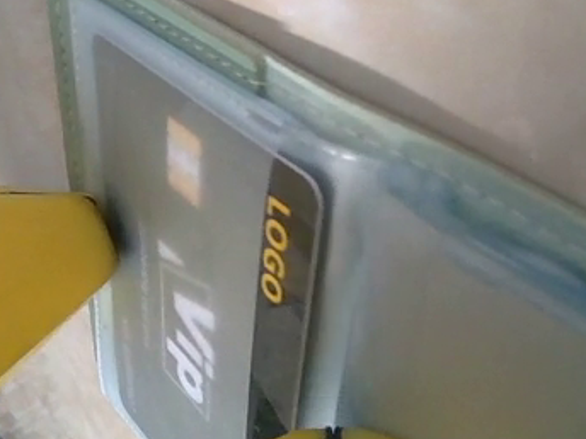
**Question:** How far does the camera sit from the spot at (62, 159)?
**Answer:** Around 15.3 centimeters

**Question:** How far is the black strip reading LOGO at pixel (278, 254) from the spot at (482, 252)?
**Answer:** Around 3.3 centimeters

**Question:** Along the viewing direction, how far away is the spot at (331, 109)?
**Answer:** Around 7.7 centimeters

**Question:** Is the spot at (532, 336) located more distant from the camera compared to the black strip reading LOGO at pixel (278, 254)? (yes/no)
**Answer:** No

